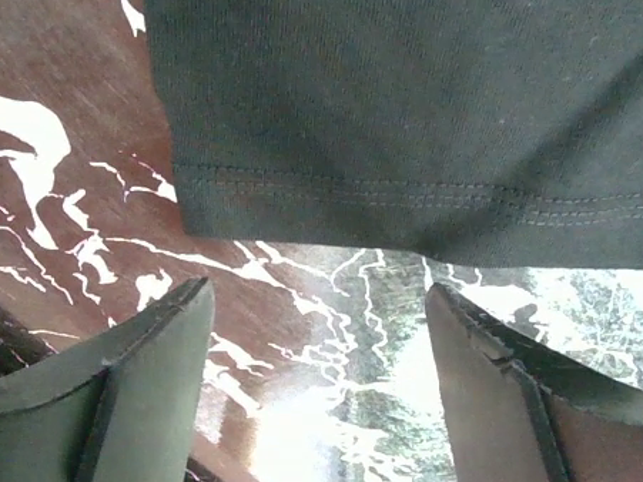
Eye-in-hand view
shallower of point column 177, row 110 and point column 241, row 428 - Point column 177, row 110.
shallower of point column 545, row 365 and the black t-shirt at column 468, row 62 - Point column 545, row 365.
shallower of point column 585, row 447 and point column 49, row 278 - Point column 585, row 447.
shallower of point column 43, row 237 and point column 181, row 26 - Point column 181, row 26.
